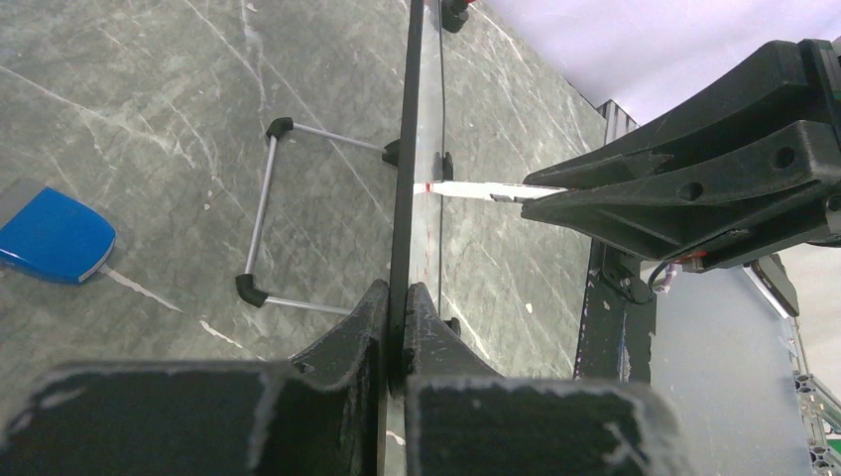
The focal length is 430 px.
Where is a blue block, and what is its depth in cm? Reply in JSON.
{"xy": [55, 238], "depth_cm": 22.4}
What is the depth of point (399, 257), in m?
0.139
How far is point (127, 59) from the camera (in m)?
0.302
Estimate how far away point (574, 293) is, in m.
0.482
